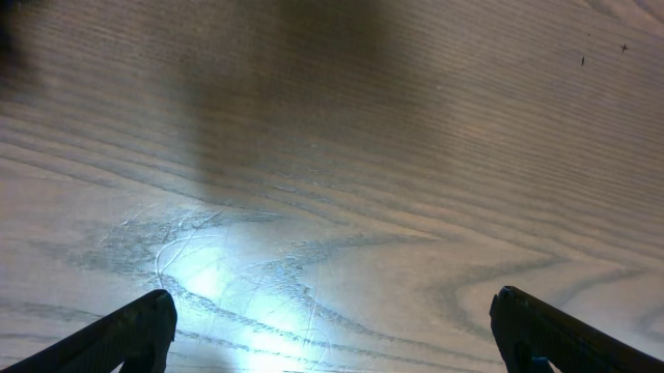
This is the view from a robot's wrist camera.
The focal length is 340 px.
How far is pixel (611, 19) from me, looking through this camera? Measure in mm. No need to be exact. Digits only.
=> 240
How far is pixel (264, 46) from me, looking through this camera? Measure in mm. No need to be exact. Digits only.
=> 190
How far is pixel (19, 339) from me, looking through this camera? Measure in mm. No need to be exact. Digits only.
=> 179
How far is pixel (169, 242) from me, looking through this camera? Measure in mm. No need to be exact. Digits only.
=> 190
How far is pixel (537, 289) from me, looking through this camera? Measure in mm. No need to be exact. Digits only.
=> 254
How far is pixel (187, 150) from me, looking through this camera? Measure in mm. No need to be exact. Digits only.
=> 187
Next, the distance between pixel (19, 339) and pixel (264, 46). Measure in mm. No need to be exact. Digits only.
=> 207
